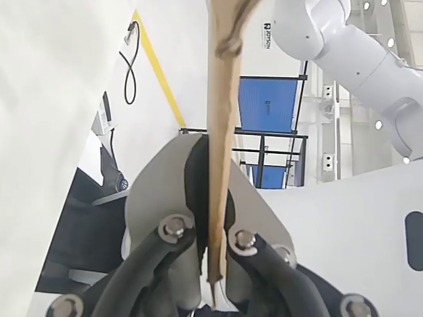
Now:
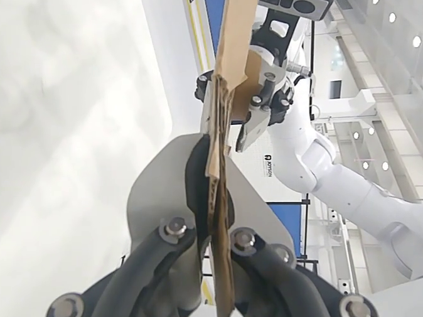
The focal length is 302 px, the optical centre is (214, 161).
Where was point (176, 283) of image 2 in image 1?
on the gripper
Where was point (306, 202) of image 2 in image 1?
[303, 78]
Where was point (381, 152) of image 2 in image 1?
[390, 26]
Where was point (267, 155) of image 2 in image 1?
[267, 24]
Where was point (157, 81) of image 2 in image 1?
out of view
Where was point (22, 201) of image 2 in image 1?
out of view
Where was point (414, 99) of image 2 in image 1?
out of view
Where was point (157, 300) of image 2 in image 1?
on the gripper
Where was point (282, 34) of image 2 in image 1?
out of view
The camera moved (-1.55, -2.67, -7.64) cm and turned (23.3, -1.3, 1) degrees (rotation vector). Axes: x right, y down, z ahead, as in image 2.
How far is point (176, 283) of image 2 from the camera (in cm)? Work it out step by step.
In image 1: it moves with the camera, so can't triangulate
Estimated depth ≈ 8.9 cm
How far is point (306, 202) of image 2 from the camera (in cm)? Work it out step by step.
In image 1: (303, 78)
Lens distortion: small
Without the rotation = (303, 78) rotated by (-23.3, 1.3, -1) degrees = (308, 201)
Shift in x = 308 - 306 = 2 px, too small to triangulate
Estimated depth ≈ 430.8 cm
